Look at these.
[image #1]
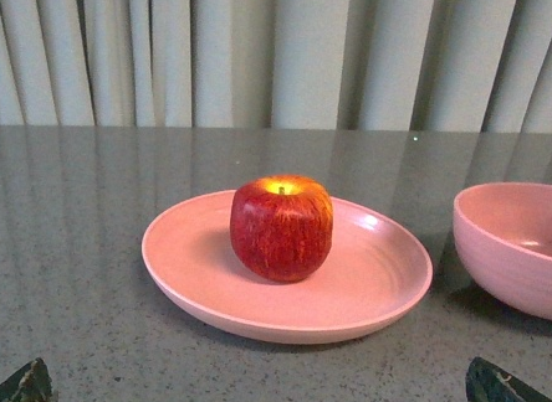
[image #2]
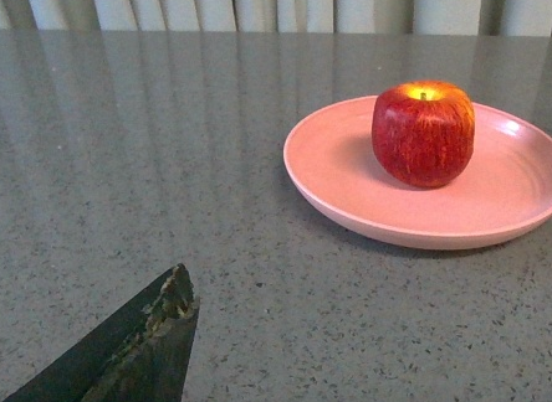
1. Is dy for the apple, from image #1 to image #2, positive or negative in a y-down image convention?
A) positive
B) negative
B)
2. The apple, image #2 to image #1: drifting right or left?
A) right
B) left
B)
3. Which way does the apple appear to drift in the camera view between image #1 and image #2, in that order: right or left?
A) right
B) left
A)
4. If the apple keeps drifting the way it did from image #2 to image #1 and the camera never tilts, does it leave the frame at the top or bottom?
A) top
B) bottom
B)
